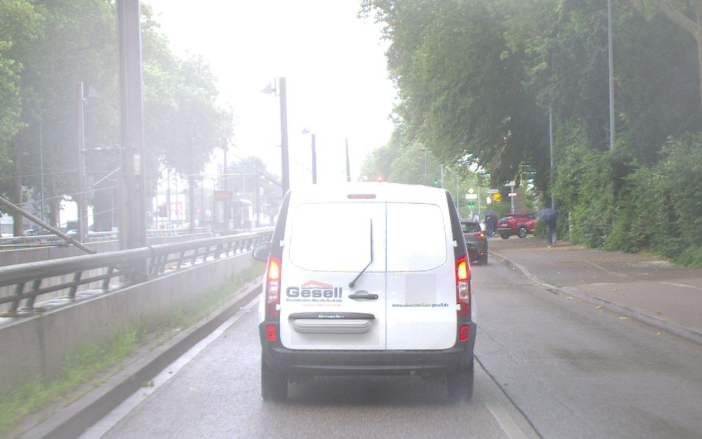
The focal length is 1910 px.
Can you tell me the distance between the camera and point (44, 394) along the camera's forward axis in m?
13.8

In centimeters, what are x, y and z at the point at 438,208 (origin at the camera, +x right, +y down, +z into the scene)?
(67, -8, 1466)

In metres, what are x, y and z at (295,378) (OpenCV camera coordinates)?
(-0.42, 1.20, 14.54)

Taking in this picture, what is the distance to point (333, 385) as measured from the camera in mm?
15158

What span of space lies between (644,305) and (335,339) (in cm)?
1552

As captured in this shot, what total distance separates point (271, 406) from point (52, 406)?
1902 millimetres

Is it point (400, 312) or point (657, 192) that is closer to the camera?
point (400, 312)

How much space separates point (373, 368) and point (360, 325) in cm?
34

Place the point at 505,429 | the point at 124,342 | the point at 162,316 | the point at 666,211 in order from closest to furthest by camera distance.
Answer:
the point at 505,429 < the point at 124,342 < the point at 162,316 < the point at 666,211

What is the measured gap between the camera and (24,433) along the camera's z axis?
1192cm

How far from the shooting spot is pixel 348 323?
14.6 metres

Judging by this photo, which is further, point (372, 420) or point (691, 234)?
point (691, 234)

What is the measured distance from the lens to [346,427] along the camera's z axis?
46.9 feet

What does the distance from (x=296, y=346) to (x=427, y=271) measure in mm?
1148

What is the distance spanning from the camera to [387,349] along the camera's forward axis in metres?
14.6

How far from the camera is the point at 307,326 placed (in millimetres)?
14609

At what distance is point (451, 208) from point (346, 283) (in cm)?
99

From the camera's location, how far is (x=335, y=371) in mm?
14537

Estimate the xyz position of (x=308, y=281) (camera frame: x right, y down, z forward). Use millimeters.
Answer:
(-326, 471, 14642)

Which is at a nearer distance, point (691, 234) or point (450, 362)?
point (450, 362)

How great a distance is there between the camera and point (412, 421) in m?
14.5

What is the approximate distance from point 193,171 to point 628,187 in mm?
53014

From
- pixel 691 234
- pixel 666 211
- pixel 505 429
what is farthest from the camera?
pixel 666 211
